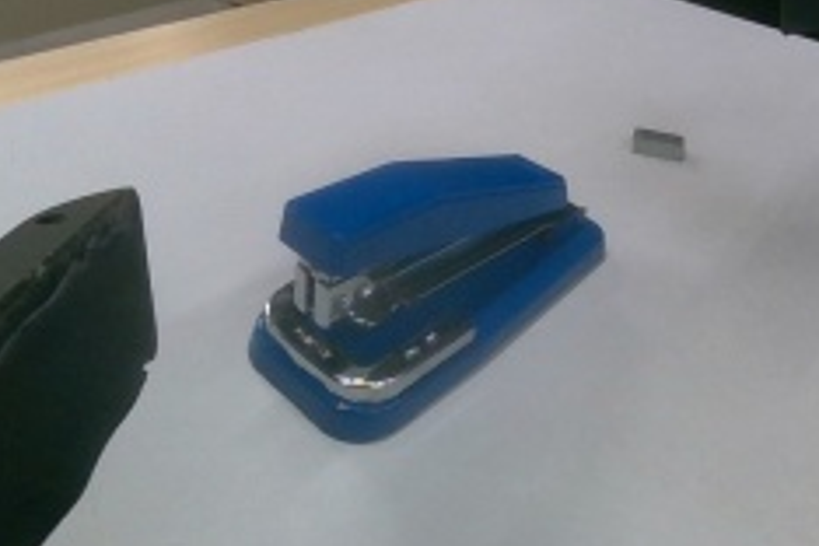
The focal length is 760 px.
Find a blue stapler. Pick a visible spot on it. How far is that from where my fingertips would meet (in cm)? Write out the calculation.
Where the fingertips would meet: pixel (492, 218), depth ≈ 11.4 cm
Blue stapler: pixel (439, 246), depth ≈ 22.4 cm
Ahead = object depth − fingertip depth = 22.4 − 11.4 = 11.0 cm
Right of the fingertips ≈ -0.6 cm
Down from the fingertips ≈ 1.6 cm
Straight-line distance = √(ahead² + right² + down²) = √(11.0² + (-0.6)² + 1.6²) = 11.1 cm
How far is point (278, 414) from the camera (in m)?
0.22
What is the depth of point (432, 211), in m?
0.21
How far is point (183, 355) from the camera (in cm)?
23.4
